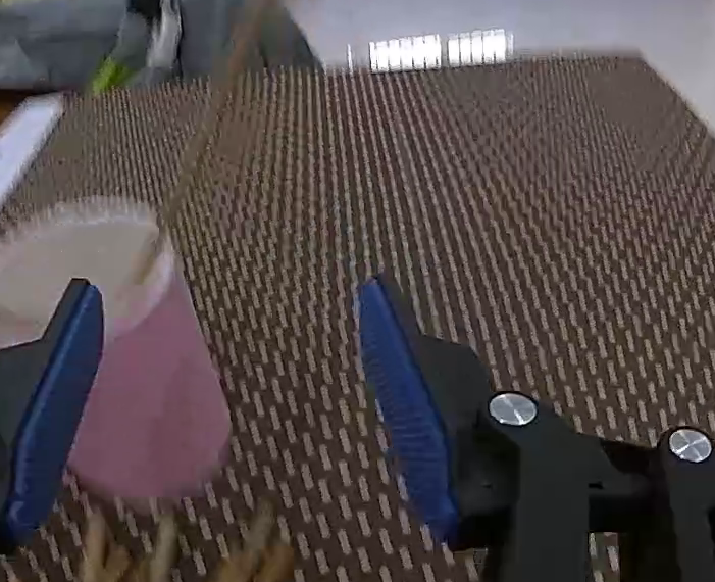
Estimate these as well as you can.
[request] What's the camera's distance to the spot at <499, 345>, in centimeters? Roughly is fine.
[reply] 32 cm
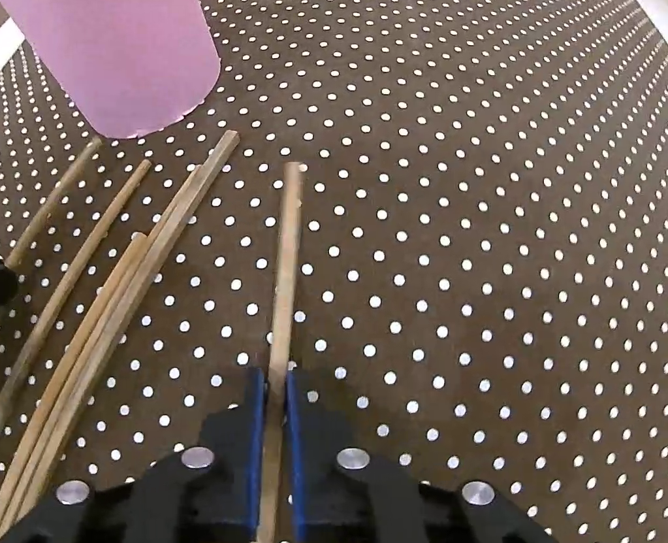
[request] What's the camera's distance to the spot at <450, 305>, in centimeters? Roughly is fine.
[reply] 15 cm
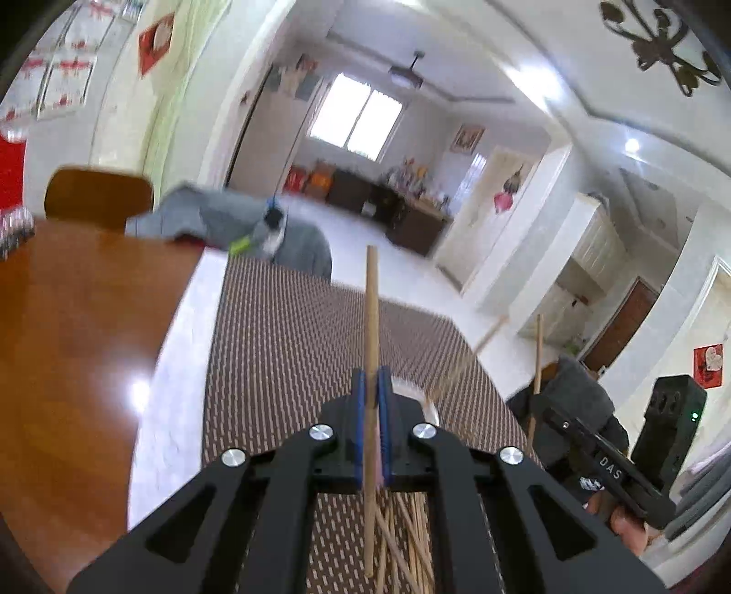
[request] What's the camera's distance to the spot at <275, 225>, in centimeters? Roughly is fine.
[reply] 62 cm
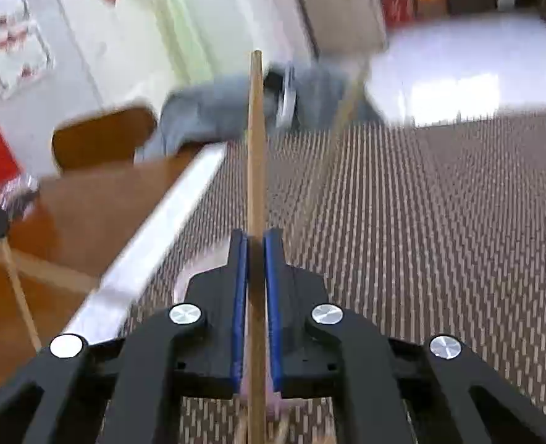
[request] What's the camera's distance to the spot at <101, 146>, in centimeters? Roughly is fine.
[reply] 97 cm
